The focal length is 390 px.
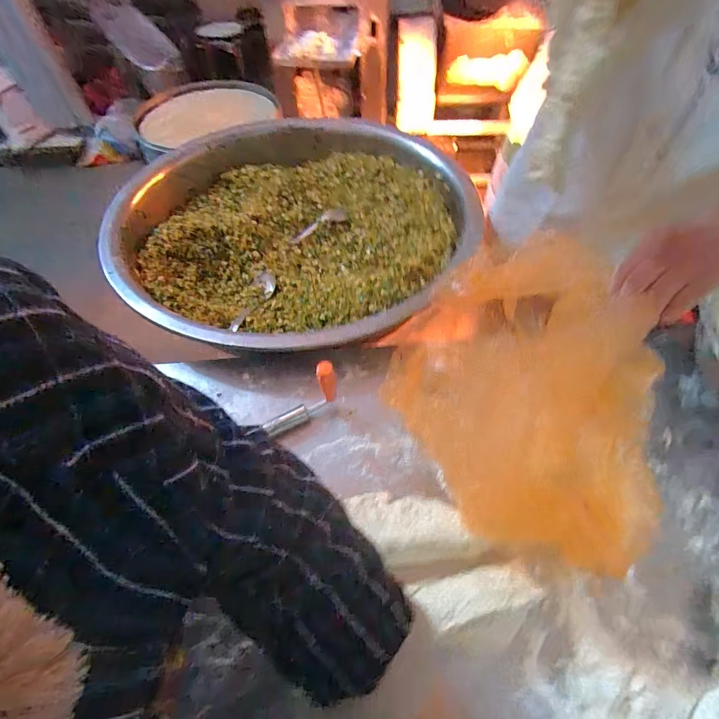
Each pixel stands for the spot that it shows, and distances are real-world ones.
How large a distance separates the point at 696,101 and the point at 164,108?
6.309ft

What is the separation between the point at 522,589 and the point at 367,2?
75.95 inches

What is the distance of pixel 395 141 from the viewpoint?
36.79 inches

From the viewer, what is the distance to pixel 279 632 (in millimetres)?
283

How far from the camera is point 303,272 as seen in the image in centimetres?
83.4

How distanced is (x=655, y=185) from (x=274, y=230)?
684 millimetres

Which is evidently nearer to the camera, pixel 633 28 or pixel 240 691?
pixel 633 28

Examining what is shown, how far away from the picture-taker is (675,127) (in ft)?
1.60

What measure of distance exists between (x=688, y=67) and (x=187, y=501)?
2.124 ft

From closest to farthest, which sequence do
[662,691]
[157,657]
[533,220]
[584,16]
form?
[157,657] → [584,16] → [662,691] → [533,220]

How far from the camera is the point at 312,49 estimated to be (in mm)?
1565

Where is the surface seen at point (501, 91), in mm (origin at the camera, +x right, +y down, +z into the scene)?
(643, -1213, 1774)

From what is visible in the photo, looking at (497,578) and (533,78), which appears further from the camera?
(533,78)

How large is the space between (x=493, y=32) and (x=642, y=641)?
77.34 inches

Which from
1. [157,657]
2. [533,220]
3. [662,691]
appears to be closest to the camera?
[157,657]

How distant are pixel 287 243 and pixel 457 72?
151.8 cm

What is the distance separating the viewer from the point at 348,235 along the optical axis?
86.9cm

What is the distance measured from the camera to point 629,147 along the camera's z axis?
526mm

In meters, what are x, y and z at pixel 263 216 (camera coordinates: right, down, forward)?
(-0.213, -0.318, 0.874)

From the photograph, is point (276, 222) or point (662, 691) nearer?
point (662, 691)

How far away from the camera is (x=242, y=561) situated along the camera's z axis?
0.852 feet

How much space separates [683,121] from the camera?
1.578ft

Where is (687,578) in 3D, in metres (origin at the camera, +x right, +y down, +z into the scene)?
(0.390, 0.260, 0.466)
